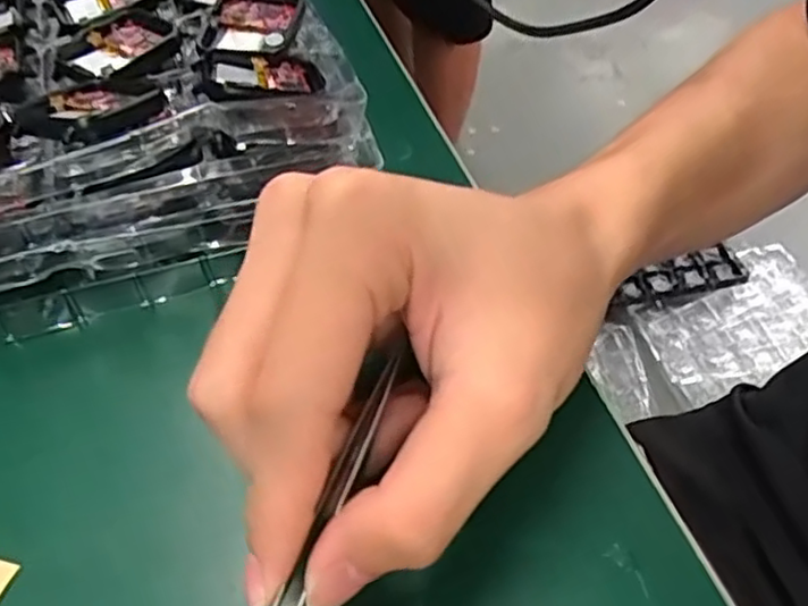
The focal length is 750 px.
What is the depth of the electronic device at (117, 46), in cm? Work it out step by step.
Edges: (57, 62), (177, 34)
Physical size ≈ 4.9 cm
Size in pixels = √((177 - 57)² + (62 - 34)²) = 123 px
Distance from the camera = focal length · physical size / size in pixels = 750 · 4.9 / 123 = 29.9 cm
